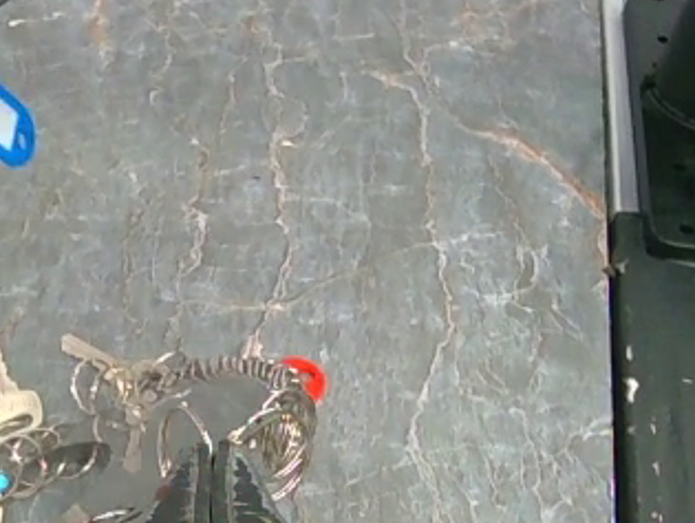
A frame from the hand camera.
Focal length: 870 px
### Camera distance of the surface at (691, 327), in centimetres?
About 37.1 centimetres from the camera.

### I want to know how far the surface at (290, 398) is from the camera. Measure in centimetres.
About 32.7 centimetres from the camera.

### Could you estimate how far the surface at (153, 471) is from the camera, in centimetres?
Around 30.8 centimetres.

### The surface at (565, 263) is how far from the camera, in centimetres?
Depth: 39.3 centimetres.

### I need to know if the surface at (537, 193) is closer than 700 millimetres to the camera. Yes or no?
Yes.

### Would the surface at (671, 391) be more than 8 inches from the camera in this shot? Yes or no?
Yes.

